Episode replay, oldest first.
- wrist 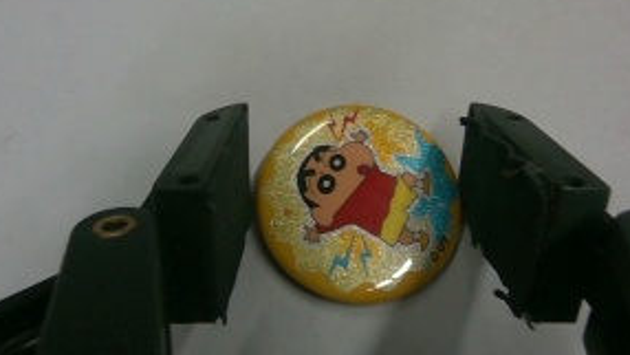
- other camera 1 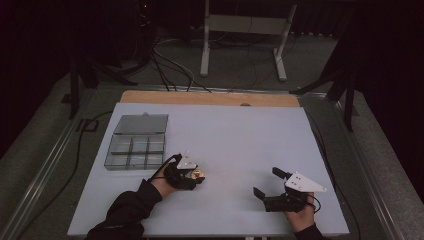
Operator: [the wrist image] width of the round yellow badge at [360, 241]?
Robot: 44 mm.
